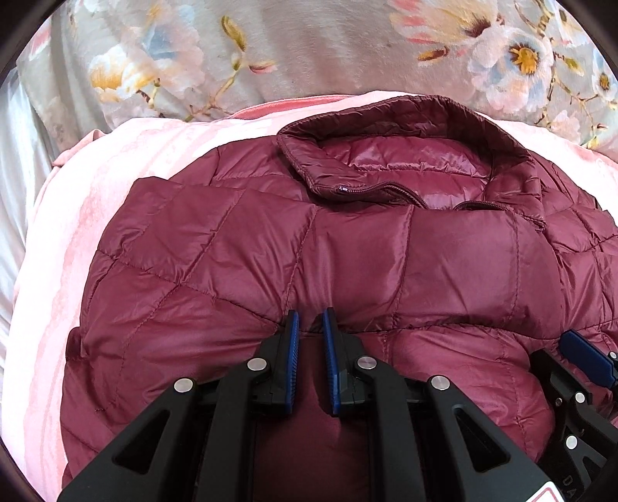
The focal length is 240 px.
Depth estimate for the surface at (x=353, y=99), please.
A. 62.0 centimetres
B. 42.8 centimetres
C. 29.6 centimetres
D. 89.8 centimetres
C
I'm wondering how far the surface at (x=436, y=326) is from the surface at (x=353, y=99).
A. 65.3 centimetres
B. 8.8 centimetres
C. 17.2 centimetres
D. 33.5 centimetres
D
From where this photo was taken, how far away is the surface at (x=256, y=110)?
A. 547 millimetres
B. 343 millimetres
B
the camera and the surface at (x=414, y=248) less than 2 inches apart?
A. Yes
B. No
B
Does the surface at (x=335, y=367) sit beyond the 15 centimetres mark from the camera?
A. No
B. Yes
A
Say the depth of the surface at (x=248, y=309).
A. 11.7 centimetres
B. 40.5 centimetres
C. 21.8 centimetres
A
